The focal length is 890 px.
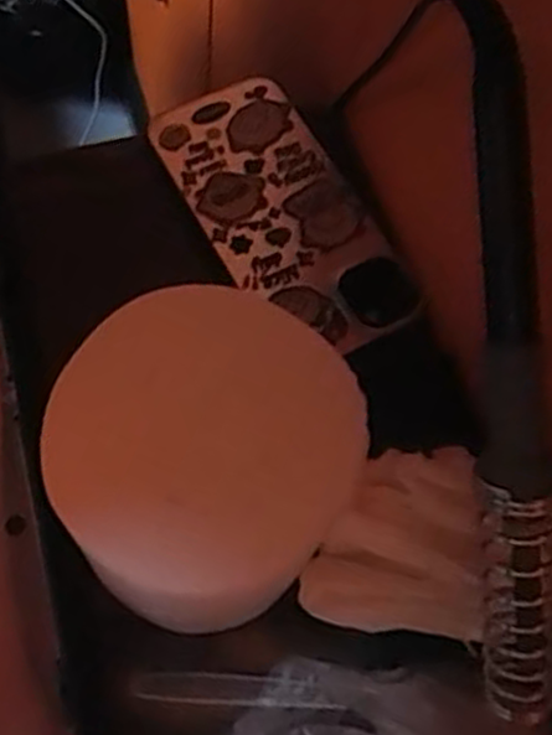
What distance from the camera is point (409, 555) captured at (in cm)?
31.4

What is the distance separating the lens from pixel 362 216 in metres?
0.40

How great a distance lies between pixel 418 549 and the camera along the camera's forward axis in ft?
1.03

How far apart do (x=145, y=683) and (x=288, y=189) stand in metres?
0.21

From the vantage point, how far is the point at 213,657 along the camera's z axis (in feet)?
1.09

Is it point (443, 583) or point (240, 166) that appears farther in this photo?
point (240, 166)

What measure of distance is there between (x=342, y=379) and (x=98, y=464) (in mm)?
77

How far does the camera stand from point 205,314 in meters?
0.28

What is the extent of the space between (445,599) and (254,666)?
74 mm

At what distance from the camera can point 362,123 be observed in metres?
0.39

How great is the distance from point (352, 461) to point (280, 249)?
5.91 inches

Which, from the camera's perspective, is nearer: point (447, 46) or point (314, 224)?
point (447, 46)

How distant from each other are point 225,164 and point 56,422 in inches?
7.21

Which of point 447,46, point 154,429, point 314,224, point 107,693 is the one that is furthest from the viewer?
point 314,224

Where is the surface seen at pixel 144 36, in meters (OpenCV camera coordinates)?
(-0.163, -0.412, 1.059)

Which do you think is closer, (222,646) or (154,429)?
(154,429)

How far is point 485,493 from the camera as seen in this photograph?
0.27 m

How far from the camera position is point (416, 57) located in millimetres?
321

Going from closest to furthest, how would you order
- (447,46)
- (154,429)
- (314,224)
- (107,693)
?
(154,429), (447,46), (107,693), (314,224)

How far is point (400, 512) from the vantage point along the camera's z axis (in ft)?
1.05

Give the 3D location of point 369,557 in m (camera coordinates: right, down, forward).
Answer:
(0.032, 0.065, 0.319)

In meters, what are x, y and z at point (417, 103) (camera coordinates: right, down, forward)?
(0.055, -0.103, 0.339)

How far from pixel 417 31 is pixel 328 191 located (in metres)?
0.10
